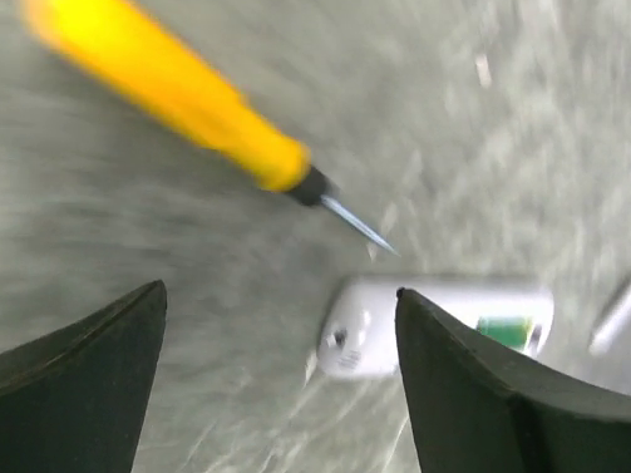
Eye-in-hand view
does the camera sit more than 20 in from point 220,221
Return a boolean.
false
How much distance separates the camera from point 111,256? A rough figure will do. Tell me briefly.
The distance between the lens and point 111,256 is 16 cm.
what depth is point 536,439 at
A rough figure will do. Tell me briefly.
From the viewpoint of this photo, point 536,439 is 6 cm away.
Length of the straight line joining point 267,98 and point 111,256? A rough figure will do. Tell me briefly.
The segment joining point 267,98 and point 111,256 has a length of 7 cm.
